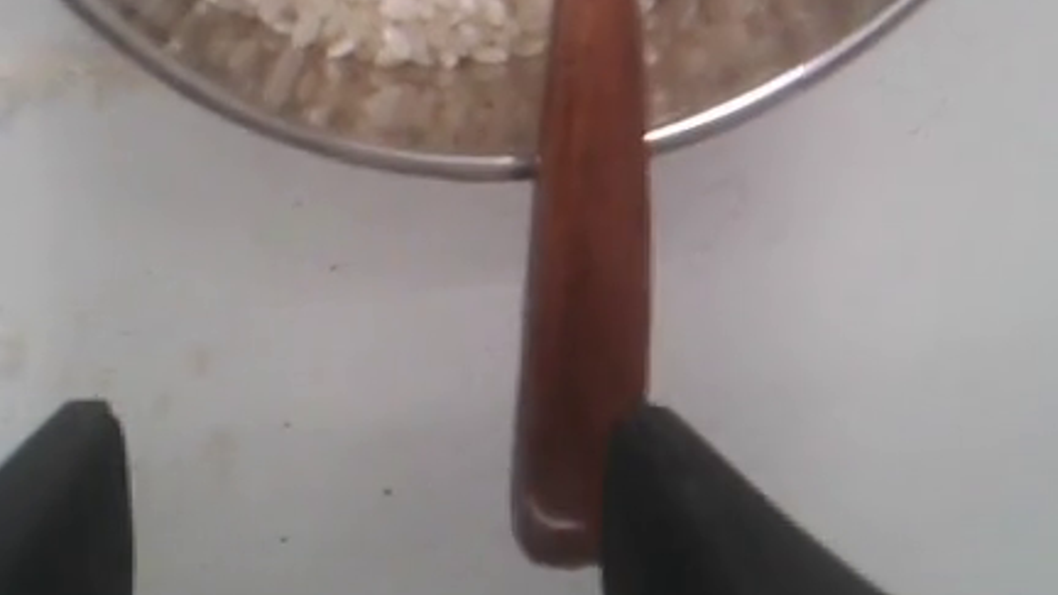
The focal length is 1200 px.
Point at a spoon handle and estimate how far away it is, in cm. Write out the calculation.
Location: (589, 182)
Endpoints: (540, 126), (645, 132)
Size in pixels = sqrt((645 - 540)^2 + (132 - 126)^2) = 105 px
Actual size ≈ 1.2 cm
Distance = focal length * actual size / size in pixels = 1200 * 1.2 / 105 = 13.7 cm
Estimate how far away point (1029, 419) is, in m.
0.263
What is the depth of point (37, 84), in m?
0.204
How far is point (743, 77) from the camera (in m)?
0.148
